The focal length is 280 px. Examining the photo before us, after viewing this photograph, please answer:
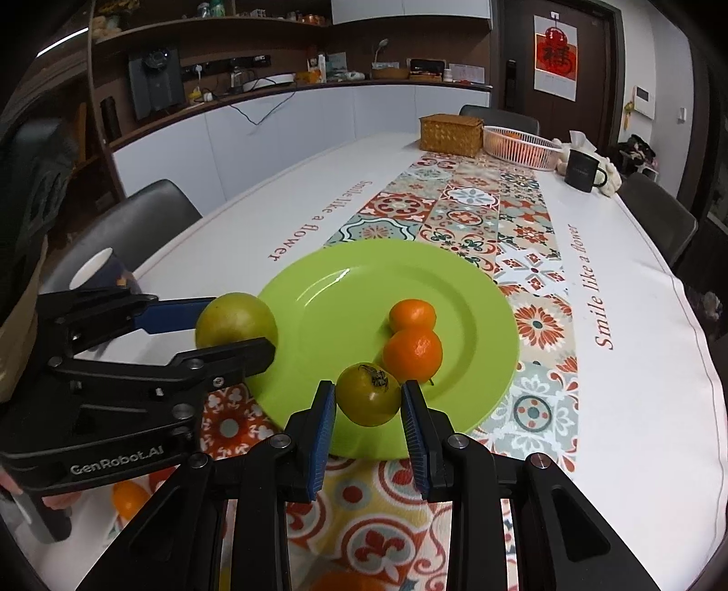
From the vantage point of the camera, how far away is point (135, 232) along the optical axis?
0.363 meters

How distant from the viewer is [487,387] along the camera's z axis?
0.551 feet

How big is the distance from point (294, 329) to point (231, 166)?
1.053 m

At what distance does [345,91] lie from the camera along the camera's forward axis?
1360 millimetres

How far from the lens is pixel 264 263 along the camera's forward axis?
313 millimetres

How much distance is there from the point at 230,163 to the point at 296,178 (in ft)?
2.095

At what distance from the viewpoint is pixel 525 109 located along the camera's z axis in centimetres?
140.7

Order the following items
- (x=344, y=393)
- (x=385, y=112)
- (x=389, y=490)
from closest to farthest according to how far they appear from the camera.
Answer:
(x=344, y=393)
(x=389, y=490)
(x=385, y=112)

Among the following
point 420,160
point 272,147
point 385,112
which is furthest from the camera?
point 385,112

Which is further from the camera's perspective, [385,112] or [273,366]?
[385,112]

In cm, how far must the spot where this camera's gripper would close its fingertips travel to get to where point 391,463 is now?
6.3

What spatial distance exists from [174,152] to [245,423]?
0.997 metres

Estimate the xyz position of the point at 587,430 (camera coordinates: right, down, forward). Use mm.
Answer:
(165, 88, 150)

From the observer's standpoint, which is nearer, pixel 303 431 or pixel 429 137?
pixel 303 431

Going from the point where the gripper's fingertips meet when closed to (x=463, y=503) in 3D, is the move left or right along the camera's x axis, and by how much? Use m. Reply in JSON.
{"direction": "right", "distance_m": 0.021}

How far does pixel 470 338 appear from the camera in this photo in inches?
8.12

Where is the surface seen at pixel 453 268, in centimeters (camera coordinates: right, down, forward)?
(8.0, -4.2, 25.4)

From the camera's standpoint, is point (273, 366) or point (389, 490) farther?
point (273, 366)

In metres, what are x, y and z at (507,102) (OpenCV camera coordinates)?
(1.017, -1.537, 1.430)

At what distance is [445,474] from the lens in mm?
66

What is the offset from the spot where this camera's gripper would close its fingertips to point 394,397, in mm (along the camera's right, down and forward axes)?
(10, -2, -17)

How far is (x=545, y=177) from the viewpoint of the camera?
0.549 meters

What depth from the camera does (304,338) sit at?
223 millimetres

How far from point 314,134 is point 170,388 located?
1593mm

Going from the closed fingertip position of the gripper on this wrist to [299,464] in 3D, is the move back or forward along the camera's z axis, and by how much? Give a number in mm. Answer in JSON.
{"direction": "back", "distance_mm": 61}

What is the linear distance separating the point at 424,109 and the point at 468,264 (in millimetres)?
1697

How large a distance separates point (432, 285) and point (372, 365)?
15.1cm
